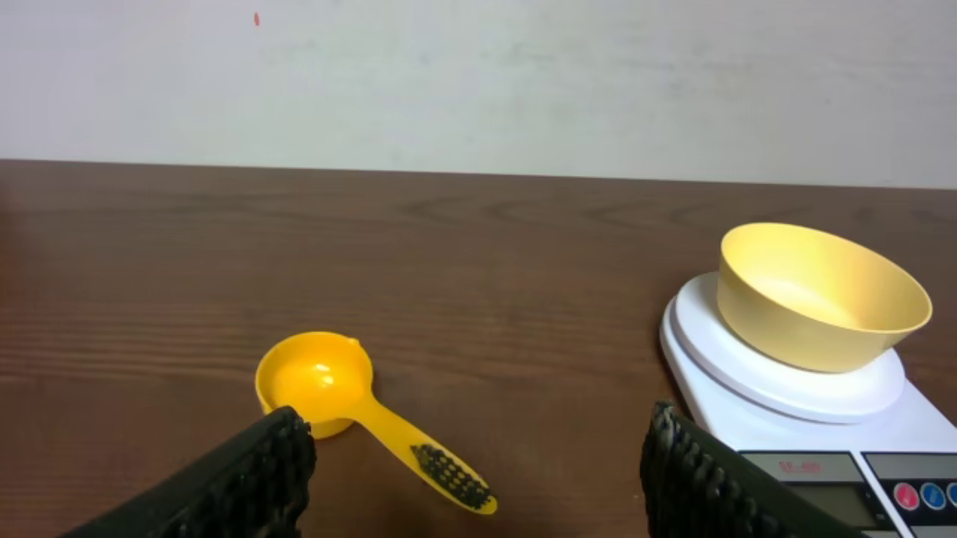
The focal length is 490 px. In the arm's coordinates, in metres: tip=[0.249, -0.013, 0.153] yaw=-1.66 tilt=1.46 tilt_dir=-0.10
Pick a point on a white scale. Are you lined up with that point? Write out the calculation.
White scale: pixel (778, 392)
Going straight down, the gripper lands: below the picture
Gap right in the picture ≈ 0.182 m
Gap up in the picture ≈ 0.137 m
Picture right, in the arm's axes = (cos(yaw), sin(yaw)) = (cos(-1.66), sin(-1.66)) = (-0.089, -0.996)
Picture up, in the arm's axes = (-sin(yaw), cos(yaw)) = (0.996, -0.089)
Move = gap right · picture right + gap up · picture up = 0.182 · (-0.089, -0.996) + 0.137 · (0.996, -0.089) = (0.120, -0.193) m
Goal = tip + move = (0.249, -0.013) + (0.120, -0.193) = (0.369, -0.206) m
Length of the move = √(0.120² + (-0.193)²) = 0.227 m
Lined up (within 0.02 m)? 0.227 ≥ 0.02, so no
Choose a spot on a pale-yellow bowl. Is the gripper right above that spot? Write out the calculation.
Pale-yellow bowl: pixel (818, 293)
Going straight down, the gripper lands: below the picture
Gap right in the picture ≈ 0.248 m
Gap up in the picture ≈ 0.220 m
Picture right, in the arm's axes = (cos(yaw), sin(yaw)) = (cos(-1.66), sin(-1.66)) = (-0.089, -0.996)
Picture up, in the arm's axes = (-sin(yaw), cos(yaw)) = (0.996, -0.089)
Move = gap right · picture right + gap up · picture up = 0.248 · (-0.089, -0.996) + 0.220 · (0.996, -0.089) = (0.197, -0.267) m
Goal = tip + move = (0.249, -0.013) + (0.197, -0.267) = (0.446, -0.280) m
Length of the move = √(0.197² + (-0.267)²) = 0.332 m
Lined up (within 0.02 m)? 0.332 ≥ 0.02, so no
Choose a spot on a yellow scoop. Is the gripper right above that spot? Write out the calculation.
Yellow scoop: pixel (361, 411)
Going straight down, the gripper lands: below the picture
Gap right in the picture ≈ -0.059 m
Gap up in the picture ≈ 0.121 m
Picture right, in the arm's axes = (cos(yaw), sin(yaw)) = (cos(-1.66), sin(-1.66)) = (-0.089, -0.996)
Picture up, in the arm's axes = (-sin(yaw), cos(yaw)) = (0.996, -0.089)
Move = gap right · picture right + gap up · picture up = -0.059 · (-0.089, -0.996) + 0.121 · (0.996, -0.089) = (0.126, 0.048) m
Goal = tip + move = (0.249, -0.013) + (0.126, 0.048) = (0.375, 0.035) m
Length of the move = √(0.126² + 0.048²) = 0.135 m
Lined up (within 0.02 m)? 0.135 ≥ 0.02, so no
